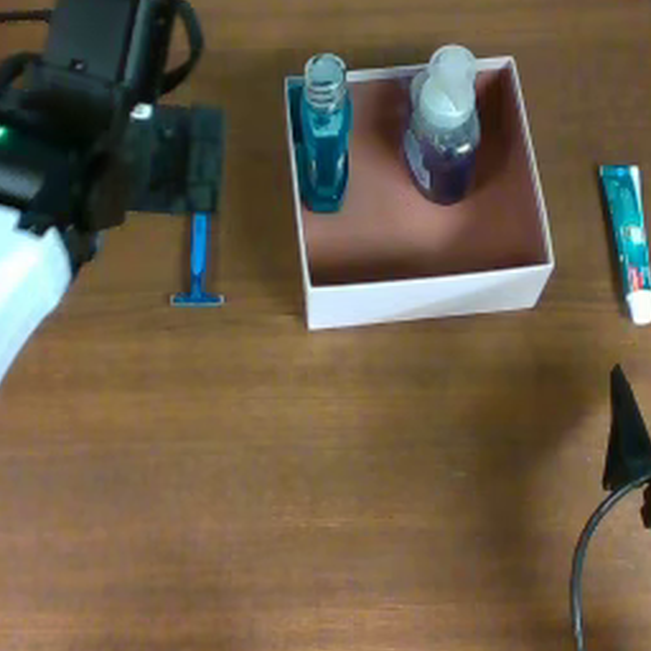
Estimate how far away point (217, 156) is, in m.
0.712
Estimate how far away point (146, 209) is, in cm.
69.5
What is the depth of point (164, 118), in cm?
68.6
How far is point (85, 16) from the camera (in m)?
0.556
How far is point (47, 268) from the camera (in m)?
0.499
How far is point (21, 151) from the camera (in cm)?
50.6
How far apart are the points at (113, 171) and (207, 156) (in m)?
0.184
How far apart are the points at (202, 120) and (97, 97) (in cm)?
16.0
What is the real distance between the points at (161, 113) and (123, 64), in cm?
11.5
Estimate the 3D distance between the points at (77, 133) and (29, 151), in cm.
2.3
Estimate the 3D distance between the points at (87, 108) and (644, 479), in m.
0.414
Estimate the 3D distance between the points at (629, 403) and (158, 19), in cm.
38.5
